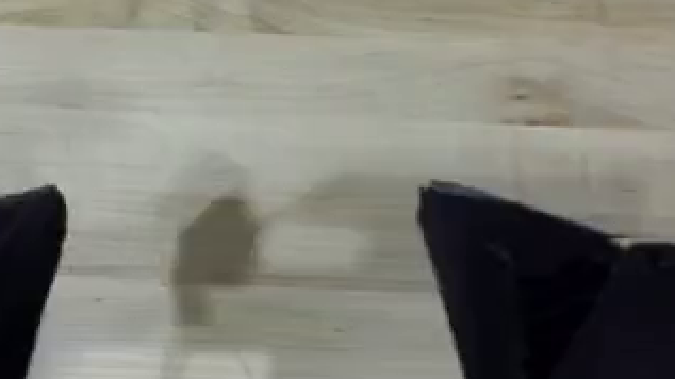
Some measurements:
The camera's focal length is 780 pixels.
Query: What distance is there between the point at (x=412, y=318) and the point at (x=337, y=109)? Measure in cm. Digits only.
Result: 11.7
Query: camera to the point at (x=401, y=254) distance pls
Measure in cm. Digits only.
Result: 42.1
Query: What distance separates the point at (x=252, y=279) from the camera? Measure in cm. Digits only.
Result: 41.3
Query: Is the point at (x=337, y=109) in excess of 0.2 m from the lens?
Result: yep
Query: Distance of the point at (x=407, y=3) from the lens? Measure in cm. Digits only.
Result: 43.1
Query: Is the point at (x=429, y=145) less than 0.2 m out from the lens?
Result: nope
